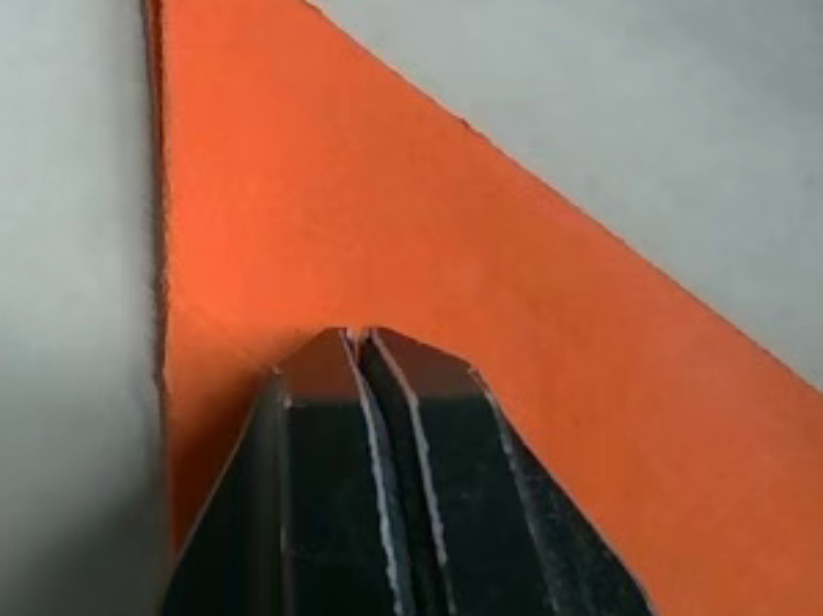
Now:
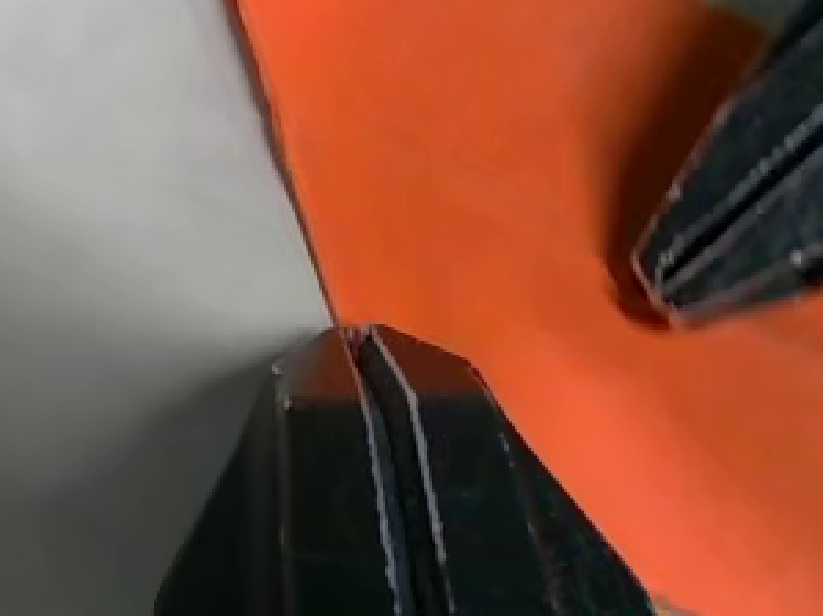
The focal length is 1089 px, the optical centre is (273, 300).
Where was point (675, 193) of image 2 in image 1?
moved
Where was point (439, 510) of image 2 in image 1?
on the gripper
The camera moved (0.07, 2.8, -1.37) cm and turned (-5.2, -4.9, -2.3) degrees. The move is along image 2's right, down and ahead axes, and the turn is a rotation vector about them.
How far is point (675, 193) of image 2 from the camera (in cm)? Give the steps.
Same point in image 1: it moved, so can't triangulate
Estimated depth: about 10.2 cm
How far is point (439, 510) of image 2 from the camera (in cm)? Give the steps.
Same point in image 1: it moves with the camera, so can't triangulate
Estimated depth: about 6.7 cm
